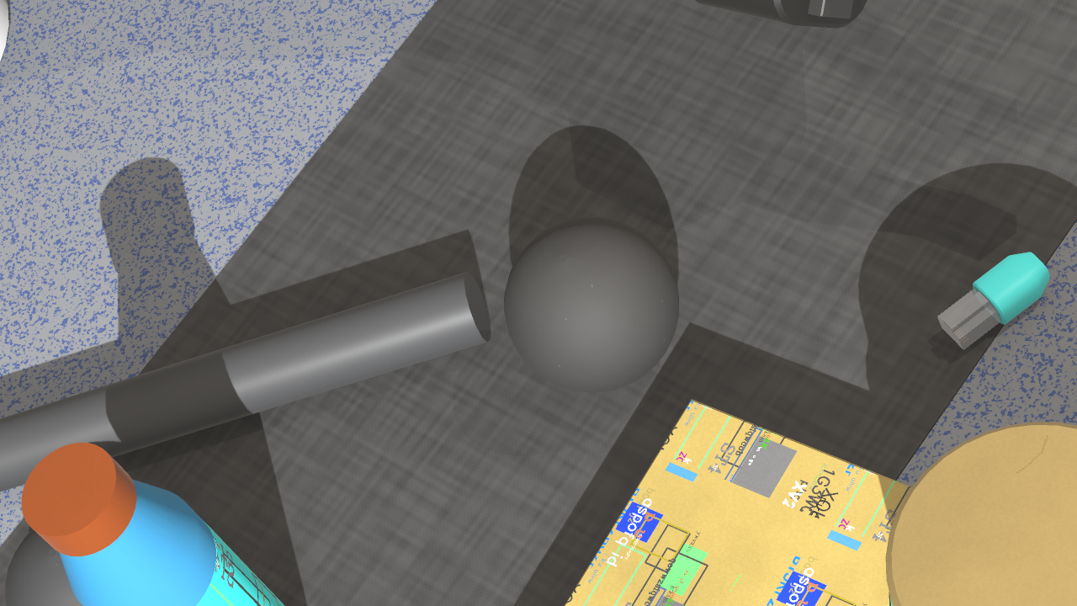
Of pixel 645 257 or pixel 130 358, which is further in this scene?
pixel 130 358

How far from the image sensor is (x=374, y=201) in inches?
37.09

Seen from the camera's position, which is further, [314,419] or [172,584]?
[314,419]

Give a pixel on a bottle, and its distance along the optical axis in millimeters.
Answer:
[131, 537], 755 millimeters

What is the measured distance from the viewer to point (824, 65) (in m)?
0.91

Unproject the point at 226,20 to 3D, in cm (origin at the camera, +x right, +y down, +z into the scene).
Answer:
(-12.0, -10.9, 101.6)

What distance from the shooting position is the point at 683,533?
0.79m

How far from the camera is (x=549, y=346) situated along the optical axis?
0.83 metres

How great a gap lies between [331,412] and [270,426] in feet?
0.07

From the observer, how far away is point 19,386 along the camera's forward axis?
95.3 centimetres

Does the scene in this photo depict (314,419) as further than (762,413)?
Yes

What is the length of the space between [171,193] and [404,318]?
0.14 metres

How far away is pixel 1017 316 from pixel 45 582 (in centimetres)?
31.8

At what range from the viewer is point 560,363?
83.2cm

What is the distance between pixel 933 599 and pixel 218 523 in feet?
1.01

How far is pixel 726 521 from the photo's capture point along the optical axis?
783mm

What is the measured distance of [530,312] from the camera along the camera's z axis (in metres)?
0.83

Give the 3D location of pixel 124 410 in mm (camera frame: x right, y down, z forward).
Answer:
(-142, 37, 898)
